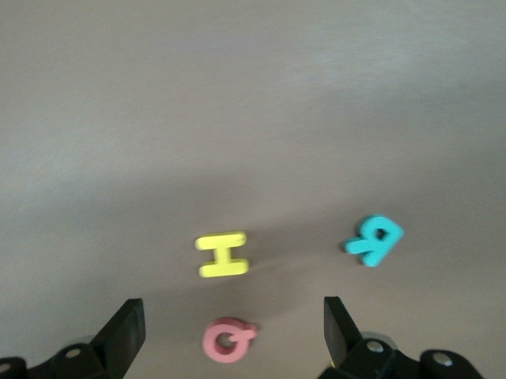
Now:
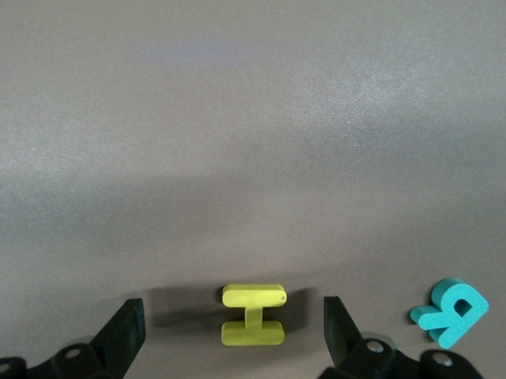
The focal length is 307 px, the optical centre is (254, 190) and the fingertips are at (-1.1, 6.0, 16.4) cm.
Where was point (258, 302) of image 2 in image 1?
[225, 244]
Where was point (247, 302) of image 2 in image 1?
[216, 245]
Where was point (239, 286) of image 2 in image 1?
[211, 234]
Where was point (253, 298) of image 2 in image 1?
[221, 241]
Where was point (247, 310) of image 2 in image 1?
[217, 250]
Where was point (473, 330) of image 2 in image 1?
[393, 250]
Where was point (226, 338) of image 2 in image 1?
[203, 271]
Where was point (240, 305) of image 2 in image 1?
[211, 247]
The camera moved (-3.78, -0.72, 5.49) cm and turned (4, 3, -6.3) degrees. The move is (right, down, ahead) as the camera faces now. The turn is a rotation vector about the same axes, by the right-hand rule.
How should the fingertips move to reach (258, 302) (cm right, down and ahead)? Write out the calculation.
Same point in image 1: (225, 244)
Lens distortion: small
With the camera's turn undone = (225, 244) rotated by (-4, -3, 6.3) degrees = (201, 262)
Disparity in x = 201 - 258 = -57 px
Pixels from centre = 201 - 254 = -53 px
Depth = (focal length * move right - pixels from centre * move ahead) / disparity = (307 * (-3.78) - (-53) * 5.49) / (-57) = (-1160.46 - (-290.97)) / (-57) = -869.49 / (-57) = 15.3 cm
Right of the camera = (x - centre x) * depth / focal length = (258 - 254) * 15.3 / 307 = 0.2 cm
Down from the camera = (y - centre y) * depth / focal length = (302 - 190) * 15.3 / 307 = 5.6 cm
Offset = (right, down, depth) - fingertips = (0.2, 5.6, 15.3) - (-1.1, 6.0, 16.4) = (1.3, -0.4, -1.1) cm
Is that point where the fingertips would close? yes
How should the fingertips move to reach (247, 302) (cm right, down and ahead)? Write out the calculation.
Same point in image 1: (216, 245)
Lens distortion: small
With the camera's turn undone = (216, 245) rotated by (-4, -3, 6.3) degrees = (192, 262)
Disparity in x = 192 - 247 = -55 px
Pixels from centre = 192 - 254 = -62 px
Depth = (focal length * move right - pixels from centre * move ahead) / disparity = (307 * (-3.78) - (-62) * 5.49) / (-55) = (-1160.46 - (-340.38)) / (-55) = -820.08 / (-55) = 14.9 cm
Right of the camera = (x - centre x) * depth / focal length = (247 - 254) * 14.9 / 307 = -0.3 cm
Down from the camera = (y - centre y) * depth / focal length = (302 - 190) * 14.9 / 307 = 5.4 cm
Offset = (right, down, depth) - fingertips = (-0.3, 5.4, 14.9) - (-1.1, 6.0, 16.4) = (0.8, -0.6, -1.5) cm
Is that point where the fingertips would close? yes
